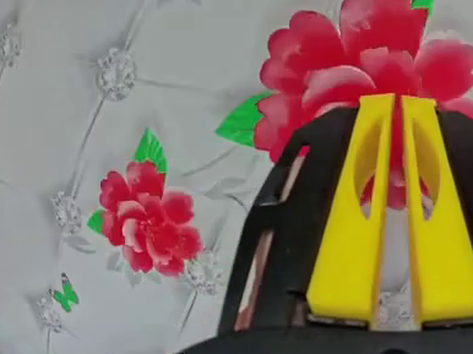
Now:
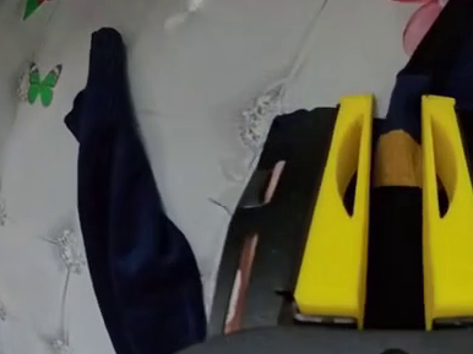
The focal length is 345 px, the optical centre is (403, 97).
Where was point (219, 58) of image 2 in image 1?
out of view
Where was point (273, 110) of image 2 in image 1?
out of view
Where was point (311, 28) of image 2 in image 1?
out of view
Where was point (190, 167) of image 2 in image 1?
out of view
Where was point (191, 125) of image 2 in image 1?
out of view
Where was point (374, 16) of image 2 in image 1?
out of view
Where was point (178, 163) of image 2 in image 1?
out of view
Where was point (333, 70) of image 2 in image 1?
out of view
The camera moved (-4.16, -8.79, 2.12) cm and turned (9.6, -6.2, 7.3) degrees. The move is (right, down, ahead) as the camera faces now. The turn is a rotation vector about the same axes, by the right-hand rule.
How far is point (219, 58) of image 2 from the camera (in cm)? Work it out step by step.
In image 1: out of view, so can't triangulate
Depth by eye ≈ 19.6 cm
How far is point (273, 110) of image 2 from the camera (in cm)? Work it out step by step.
In image 1: out of view, so can't triangulate
Depth by eye ≈ 19.1 cm
